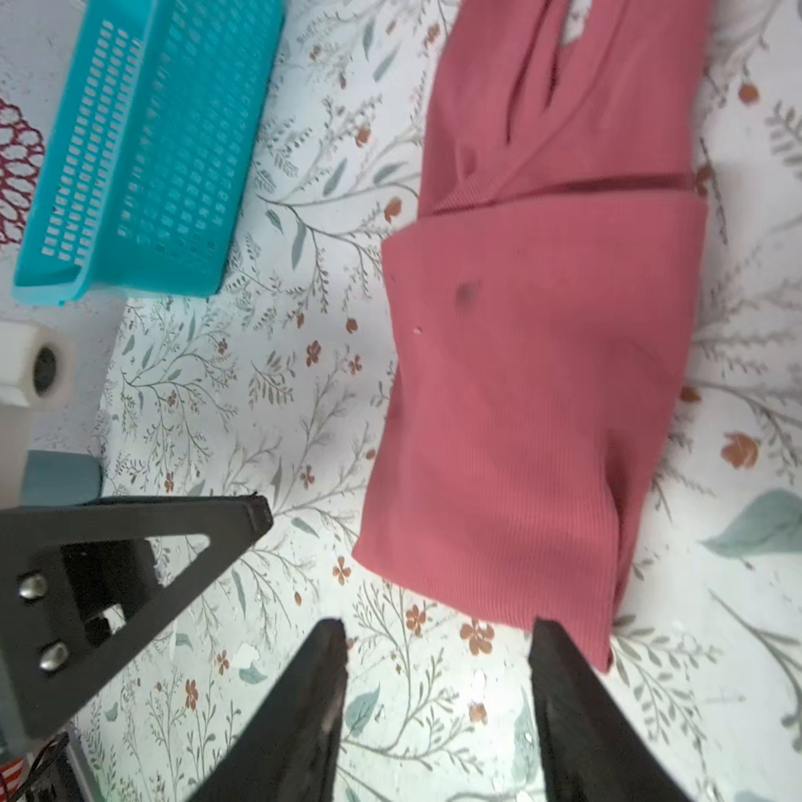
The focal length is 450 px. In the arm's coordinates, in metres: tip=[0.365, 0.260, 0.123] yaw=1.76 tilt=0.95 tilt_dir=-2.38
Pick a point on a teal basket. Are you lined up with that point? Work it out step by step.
Teal basket: pixel (150, 139)
Spot straight below the gripper: (584, 597)
Error right in the image ≈ -0.269 m
Error up in the image ≈ 0.286 m
Image right, in the arm's axes = (cos(yaw), sin(yaw)) = (cos(1.76), sin(1.76)) = (-0.188, 0.982)
Image up, in the arm's axes = (-sin(yaw), cos(yaw)) = (-0.982, -0.188)
Move = error right * image right + error up * image up = -0.269 * (-0.188, 0.982) + 0.286 * (-0.982, -0.188) = (-0.230, -0.318) m
New position = tip + move = (0.365, 0.260) + (-0.230, -0.318) = (0.135, -0.058) m
Distance to move = sqrt((-0.230)^2 + (-0.318)^2) = 0.392 m
Lined up (within 0.02 m)? 0.392 >= 0.02, so no
